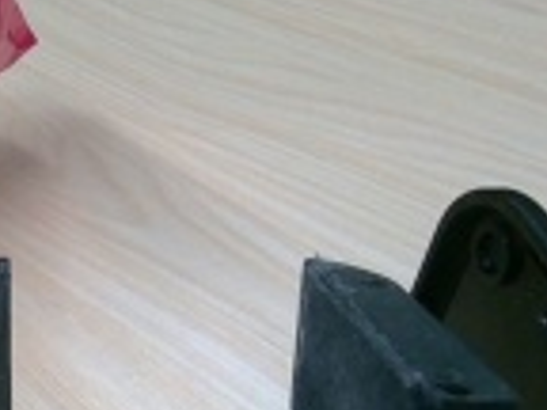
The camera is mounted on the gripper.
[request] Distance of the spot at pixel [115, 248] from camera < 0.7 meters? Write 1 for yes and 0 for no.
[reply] 1
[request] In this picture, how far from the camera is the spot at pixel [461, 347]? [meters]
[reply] approx. 0.08 meters
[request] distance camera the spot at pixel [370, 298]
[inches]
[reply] approx. 4 inches
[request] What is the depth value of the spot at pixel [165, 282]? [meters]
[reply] approx. 0.34 meters
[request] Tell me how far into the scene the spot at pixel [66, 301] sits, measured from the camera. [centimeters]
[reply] approx. 34 centimeters
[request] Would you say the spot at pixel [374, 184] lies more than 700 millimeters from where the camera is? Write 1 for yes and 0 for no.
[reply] 0
